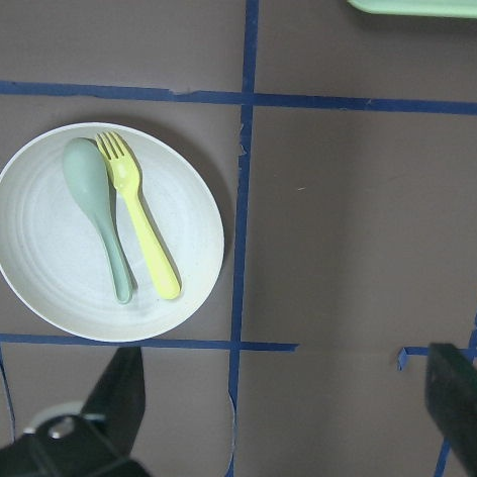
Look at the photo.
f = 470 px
need to line up on the fork at [123, 171], how much each way
Left 4.8 inches and up 1.8 inches
With respect to the TCP, which is closer, the spoon at [83, 164] or the plate at [46, 247]?
The spoon
